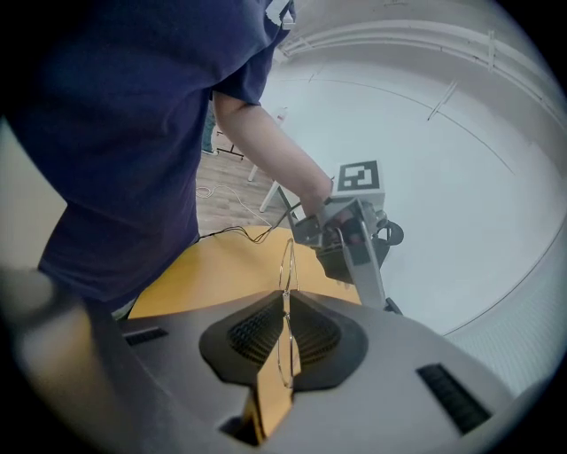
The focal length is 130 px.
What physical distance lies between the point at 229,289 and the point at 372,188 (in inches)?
14.73

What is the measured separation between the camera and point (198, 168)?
1.751m

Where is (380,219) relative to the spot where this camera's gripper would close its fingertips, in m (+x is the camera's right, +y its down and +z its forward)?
(0.142, -0.062, 0.062)

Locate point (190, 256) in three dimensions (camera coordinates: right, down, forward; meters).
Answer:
(-0.260, 0.085, 0.317)

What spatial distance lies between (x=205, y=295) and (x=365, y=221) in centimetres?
36.4

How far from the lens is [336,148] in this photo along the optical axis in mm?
1505

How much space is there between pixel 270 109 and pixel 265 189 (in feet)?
6.978

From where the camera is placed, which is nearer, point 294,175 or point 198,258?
point 294,175

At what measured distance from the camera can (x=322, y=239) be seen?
187mm

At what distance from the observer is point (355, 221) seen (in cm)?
14.4

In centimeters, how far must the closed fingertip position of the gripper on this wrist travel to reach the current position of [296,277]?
38.2

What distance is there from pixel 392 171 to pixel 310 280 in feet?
4.167

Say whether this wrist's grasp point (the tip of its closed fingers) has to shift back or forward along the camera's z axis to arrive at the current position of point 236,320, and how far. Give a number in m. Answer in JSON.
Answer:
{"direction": "back", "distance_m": 0.047}

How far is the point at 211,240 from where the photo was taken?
1.250 ft

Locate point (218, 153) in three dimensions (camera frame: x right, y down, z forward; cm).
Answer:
(-133.0, -141.0, 228.8)

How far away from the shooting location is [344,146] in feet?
4.650

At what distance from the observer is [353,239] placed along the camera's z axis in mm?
144

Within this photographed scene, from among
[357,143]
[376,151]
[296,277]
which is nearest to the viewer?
[296,277]

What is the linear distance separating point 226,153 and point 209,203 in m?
1.650

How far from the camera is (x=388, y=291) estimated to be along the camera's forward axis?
0.982m

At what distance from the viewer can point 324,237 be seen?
186 millimetres

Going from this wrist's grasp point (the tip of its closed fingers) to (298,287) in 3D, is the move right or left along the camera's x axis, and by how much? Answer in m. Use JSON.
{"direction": "right", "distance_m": 0.048}

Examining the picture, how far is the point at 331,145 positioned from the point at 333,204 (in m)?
1.808

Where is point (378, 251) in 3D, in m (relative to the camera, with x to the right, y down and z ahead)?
(0.670, 0.187, 0.851)

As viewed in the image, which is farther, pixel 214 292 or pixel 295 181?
pixel 214 292

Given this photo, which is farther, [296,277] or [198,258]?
[296,277]

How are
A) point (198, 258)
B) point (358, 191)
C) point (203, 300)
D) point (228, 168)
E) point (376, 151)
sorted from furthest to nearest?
point (228, 168)
point (376, 151)
point (198, 258)
point (203, 300)
point (358, 191)
